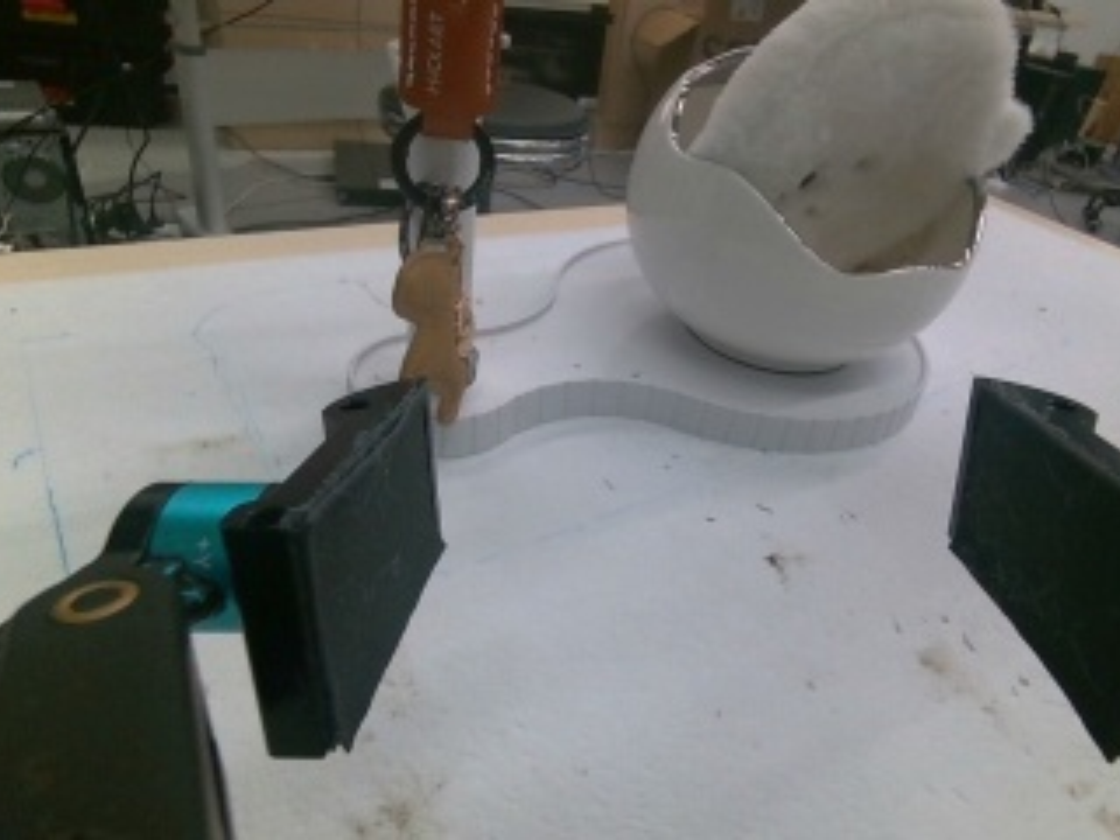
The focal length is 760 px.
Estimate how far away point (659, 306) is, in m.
0.338
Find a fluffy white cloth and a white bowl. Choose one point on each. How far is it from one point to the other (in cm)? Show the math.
Fluffy white cloth: at (869, 113), depth: about 25.1 cm
White bowl: at (785, 313), depth: about 26.5 cm
Offset in the image plane: about 6.9 cm
Depth offset = 26.5 - 25.1 = 1.4 cm
Distance = sqrt(offset in the image plane^2 + depth offset^2) = sqrt(6.9^2 + 1.4^2) = 7.0 cm
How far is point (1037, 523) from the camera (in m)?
0.089
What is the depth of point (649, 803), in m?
0.164
